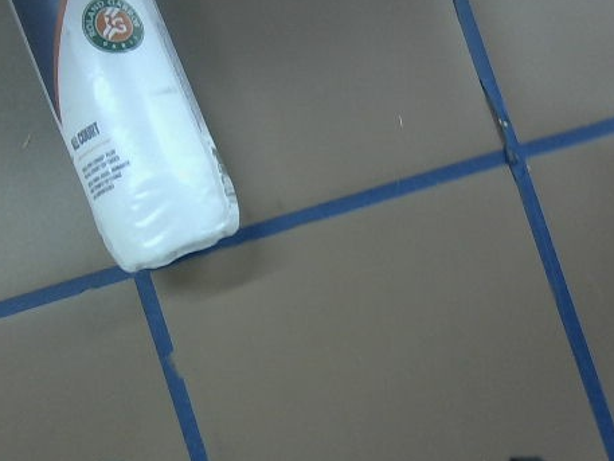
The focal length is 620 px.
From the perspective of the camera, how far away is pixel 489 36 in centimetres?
39.8

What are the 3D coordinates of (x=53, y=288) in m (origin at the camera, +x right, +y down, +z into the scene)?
(-0.151, 0.034, 0.361)

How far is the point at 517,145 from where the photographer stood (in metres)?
0.393

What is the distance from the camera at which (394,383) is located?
1.228ft

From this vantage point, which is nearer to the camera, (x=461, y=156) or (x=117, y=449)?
(x=117, y=449)

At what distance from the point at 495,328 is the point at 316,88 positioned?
18.2 cm

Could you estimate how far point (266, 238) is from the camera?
375 millimetres

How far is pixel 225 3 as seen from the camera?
0.385 m

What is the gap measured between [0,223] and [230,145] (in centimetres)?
14.5

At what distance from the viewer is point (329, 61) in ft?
1.272

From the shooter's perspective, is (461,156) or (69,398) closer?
(69,398)

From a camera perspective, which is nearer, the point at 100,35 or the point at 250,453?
the point at 100,35

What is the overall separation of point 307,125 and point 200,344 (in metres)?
0.147

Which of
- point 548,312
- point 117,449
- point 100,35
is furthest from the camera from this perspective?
point 548,312

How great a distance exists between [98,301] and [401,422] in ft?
0.636

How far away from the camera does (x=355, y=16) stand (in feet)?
1.284

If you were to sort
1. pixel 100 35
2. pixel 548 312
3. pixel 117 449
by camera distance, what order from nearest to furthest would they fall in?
pixel 100 35 < pixel 117 449 < pixel 548 312

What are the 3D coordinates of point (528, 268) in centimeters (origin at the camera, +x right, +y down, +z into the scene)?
(13.4, 2.3, 38.7)

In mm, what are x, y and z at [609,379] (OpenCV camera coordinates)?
(182, 90, 386)

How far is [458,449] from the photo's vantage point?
374mm

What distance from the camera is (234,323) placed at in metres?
0.369

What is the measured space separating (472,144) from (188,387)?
22.6cm

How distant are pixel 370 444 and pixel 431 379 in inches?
2.10
